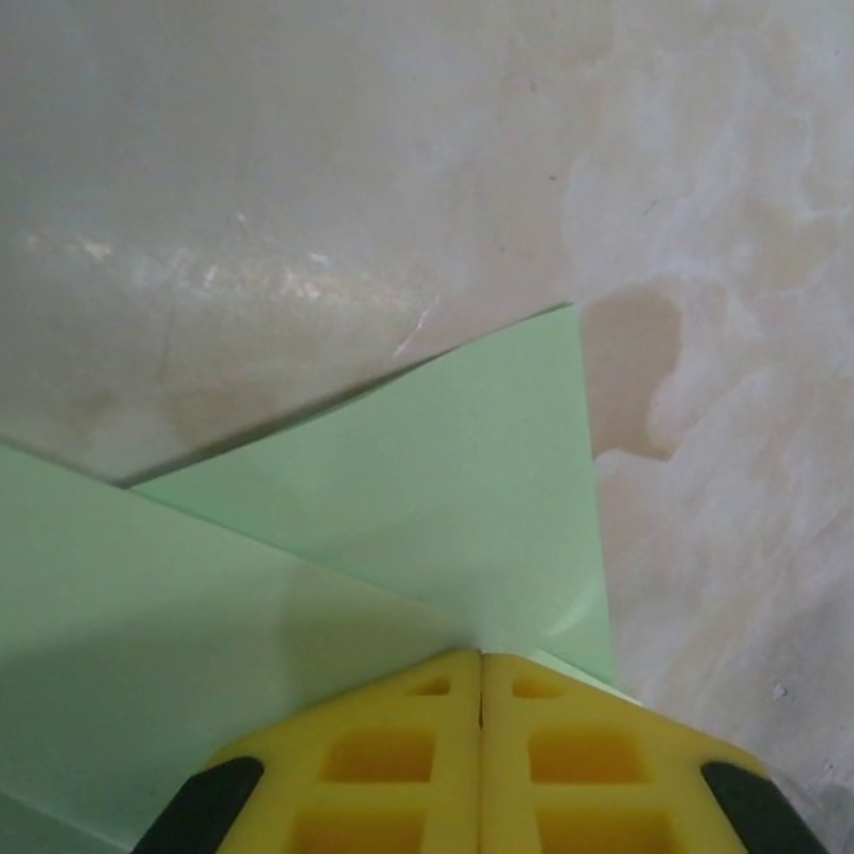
the paper seen at (442, 488) distance from lens: 8 centimeters
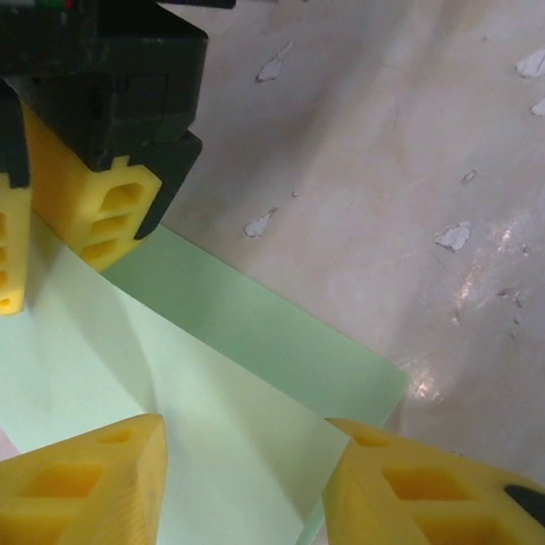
the paper seen at (323, 369) distance from lens: 12 centimeters
